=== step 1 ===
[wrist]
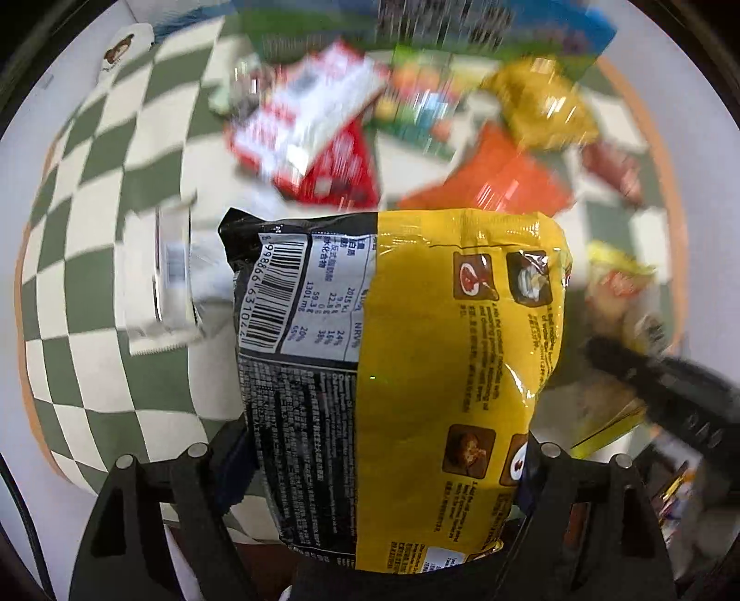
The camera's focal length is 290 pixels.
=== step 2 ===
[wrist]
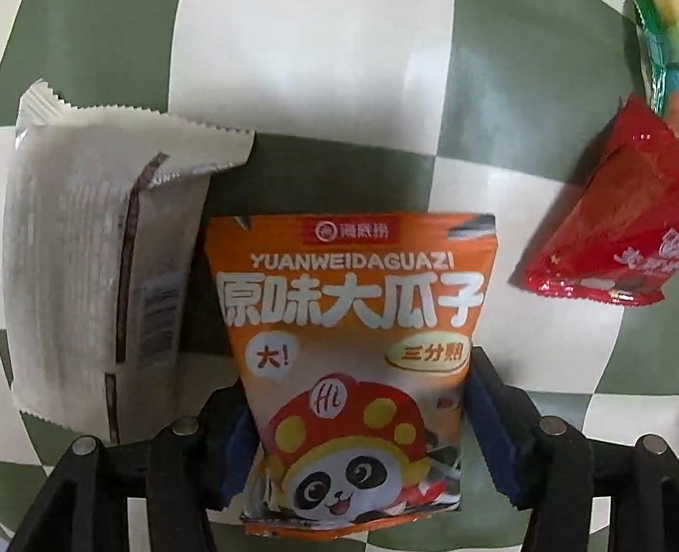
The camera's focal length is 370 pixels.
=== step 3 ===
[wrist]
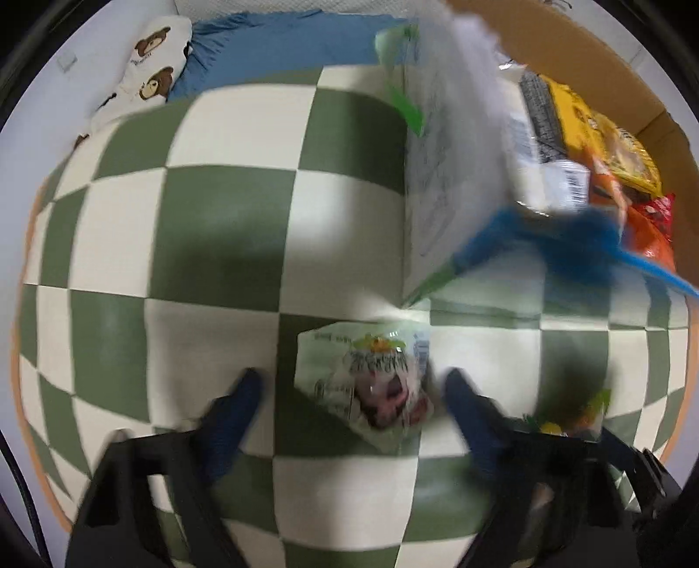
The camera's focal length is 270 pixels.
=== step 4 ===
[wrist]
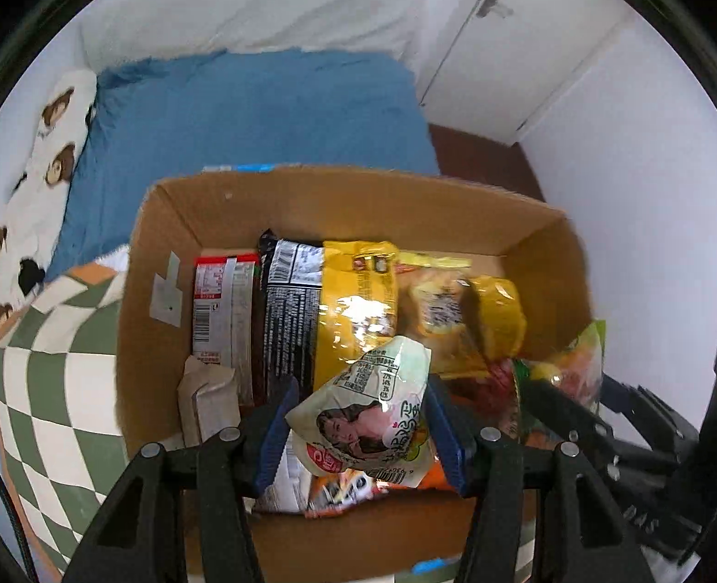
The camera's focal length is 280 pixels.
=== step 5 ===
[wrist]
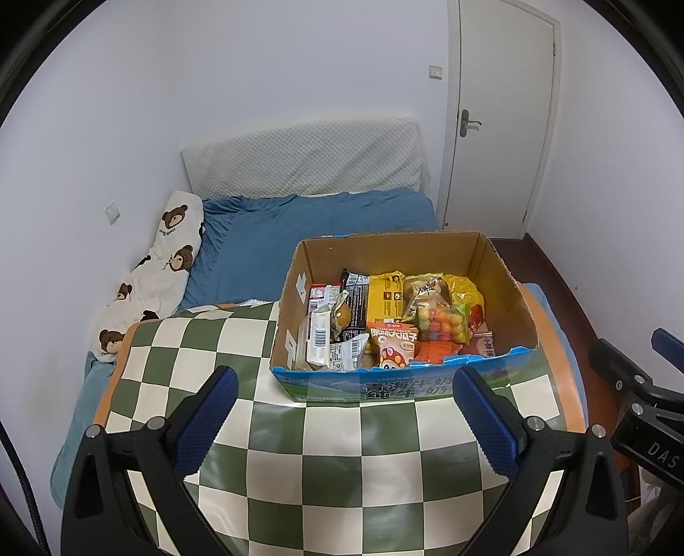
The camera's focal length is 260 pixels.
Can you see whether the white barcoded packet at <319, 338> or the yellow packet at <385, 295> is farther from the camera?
The yellow packet.

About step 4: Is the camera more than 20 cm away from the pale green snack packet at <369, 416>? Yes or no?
No.

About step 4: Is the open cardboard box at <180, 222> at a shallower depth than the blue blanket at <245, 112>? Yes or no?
Yes.

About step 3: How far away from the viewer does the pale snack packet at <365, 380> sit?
10.7 cm.

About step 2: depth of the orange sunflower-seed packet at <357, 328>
8.8 cm.

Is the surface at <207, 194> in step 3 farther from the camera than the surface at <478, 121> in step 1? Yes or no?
No.

